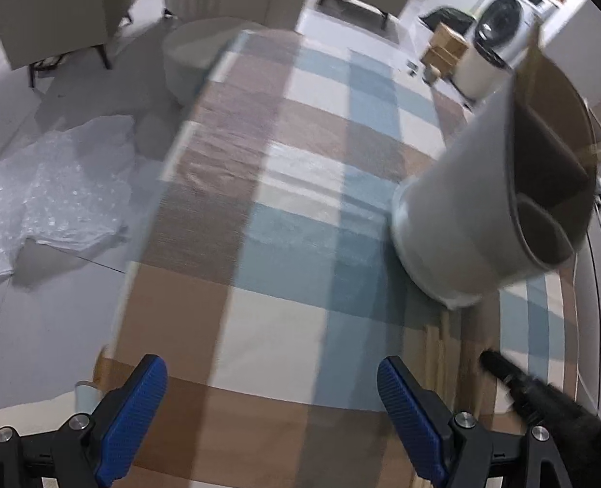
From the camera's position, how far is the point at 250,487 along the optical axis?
0.432 feet

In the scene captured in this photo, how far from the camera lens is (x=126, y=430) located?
0.06m

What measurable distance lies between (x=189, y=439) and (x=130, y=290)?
0.314ft

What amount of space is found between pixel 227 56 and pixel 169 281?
0.25 meters

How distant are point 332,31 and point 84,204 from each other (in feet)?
3.85

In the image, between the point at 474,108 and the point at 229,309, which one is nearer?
the point at 229,309

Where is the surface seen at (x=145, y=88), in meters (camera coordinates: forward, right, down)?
(0.642, -0.395, -0.436)

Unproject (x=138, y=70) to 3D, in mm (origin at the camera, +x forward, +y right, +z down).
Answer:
(666, -446, -526)

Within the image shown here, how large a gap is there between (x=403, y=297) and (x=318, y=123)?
0.17 meters

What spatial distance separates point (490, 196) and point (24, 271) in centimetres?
69.7

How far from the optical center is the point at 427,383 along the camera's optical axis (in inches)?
7.53

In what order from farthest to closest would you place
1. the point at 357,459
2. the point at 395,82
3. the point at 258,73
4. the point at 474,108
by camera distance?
the point at 474,108 → the point at 395,82 → the point at 258,73 → the point at 357,459

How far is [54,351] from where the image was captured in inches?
14.72

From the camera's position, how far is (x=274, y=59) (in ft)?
0.93

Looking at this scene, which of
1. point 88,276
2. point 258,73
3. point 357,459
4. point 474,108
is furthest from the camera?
point 474,108

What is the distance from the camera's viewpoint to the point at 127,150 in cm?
55.0

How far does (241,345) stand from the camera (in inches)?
6.52

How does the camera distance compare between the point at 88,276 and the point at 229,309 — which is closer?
the point at 229,309

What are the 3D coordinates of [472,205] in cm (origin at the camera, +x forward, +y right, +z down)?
(14.9, 9.8, -2.4)

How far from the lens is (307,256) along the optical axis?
0.20m

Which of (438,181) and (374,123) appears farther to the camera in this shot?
(374,123)

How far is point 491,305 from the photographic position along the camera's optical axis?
242 mm

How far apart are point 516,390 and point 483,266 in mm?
86
